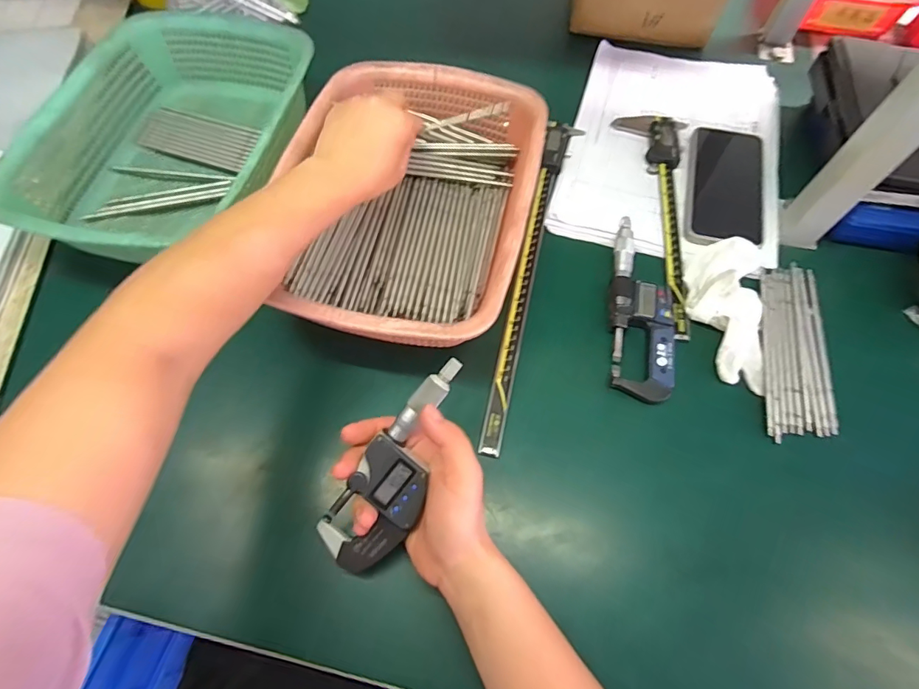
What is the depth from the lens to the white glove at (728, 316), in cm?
42.6
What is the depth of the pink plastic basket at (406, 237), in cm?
43.9
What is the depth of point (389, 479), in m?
0.31
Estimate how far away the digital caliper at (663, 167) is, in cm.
48.7
